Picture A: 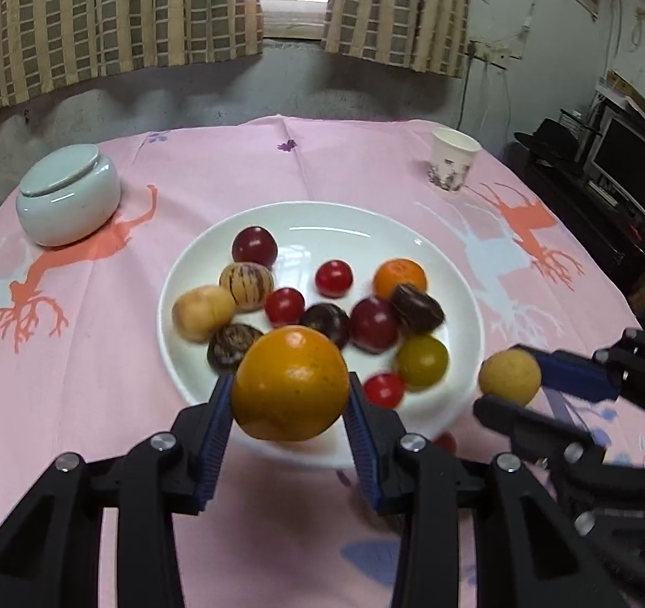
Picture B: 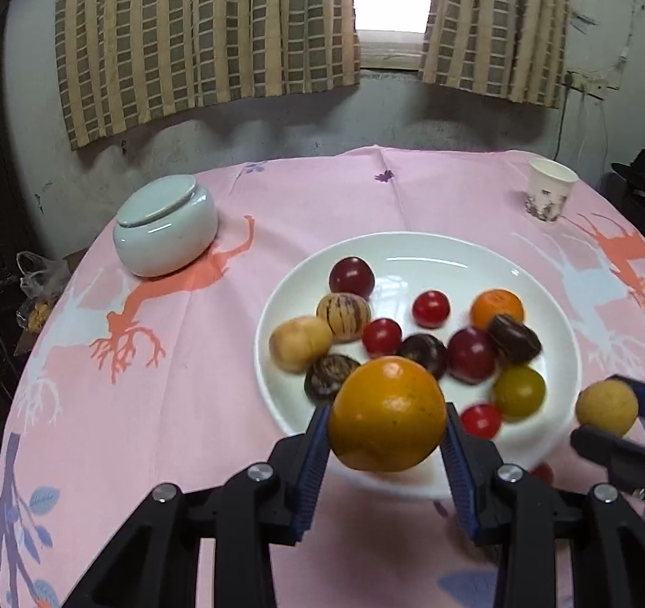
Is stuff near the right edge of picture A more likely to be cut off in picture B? yes
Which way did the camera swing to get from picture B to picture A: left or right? right
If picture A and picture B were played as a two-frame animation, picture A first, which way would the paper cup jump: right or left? right
